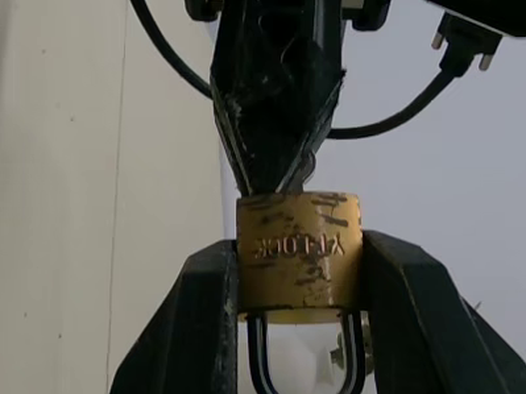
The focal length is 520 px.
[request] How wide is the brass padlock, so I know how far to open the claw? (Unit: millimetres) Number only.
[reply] 22
